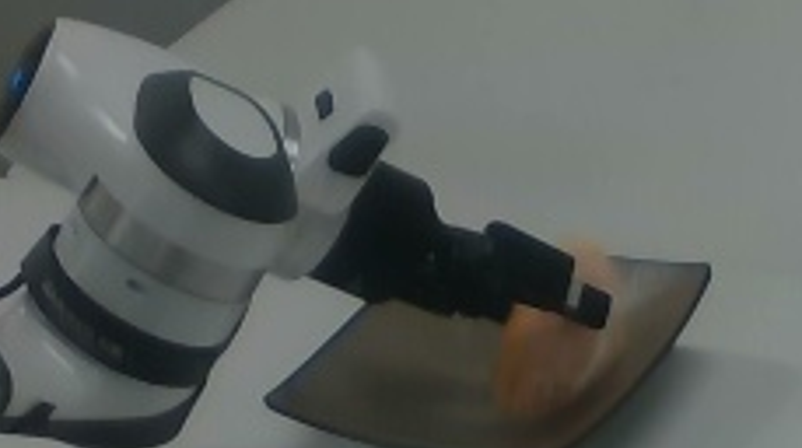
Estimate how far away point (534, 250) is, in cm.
114.8
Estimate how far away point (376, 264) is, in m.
1.137
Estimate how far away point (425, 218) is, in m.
1.147
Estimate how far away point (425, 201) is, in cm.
115.2
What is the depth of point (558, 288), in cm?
116.0
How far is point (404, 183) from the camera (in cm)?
115.0
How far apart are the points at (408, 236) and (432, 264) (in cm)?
2.6
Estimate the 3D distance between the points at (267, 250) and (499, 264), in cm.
16.4
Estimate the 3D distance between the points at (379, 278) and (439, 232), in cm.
4.1
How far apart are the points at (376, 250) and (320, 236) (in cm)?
3.6
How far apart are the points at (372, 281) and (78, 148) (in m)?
0.197
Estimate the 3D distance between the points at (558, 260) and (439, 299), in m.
0.086
